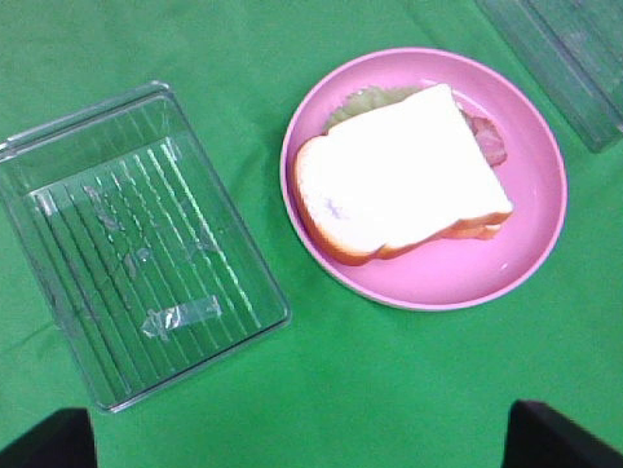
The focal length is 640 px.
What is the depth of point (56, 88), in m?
0.491
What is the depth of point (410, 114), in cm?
44.8
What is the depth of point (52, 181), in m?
0.468
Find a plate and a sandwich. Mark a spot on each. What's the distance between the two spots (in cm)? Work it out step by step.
Plate: at (449, 274), depth ≈ 47.2 cm
Sandwich: at (397, 177), depth ≈ 43.4 cm
Difference in the image plane ≈ 7.9 cm
Depth difference = 47.2 - 43.4 = 3.8 cm
Straight-line distance = √(difference in the image plane² + depth difference²) = √(7.9² + 3.8²) = 8.8 cm
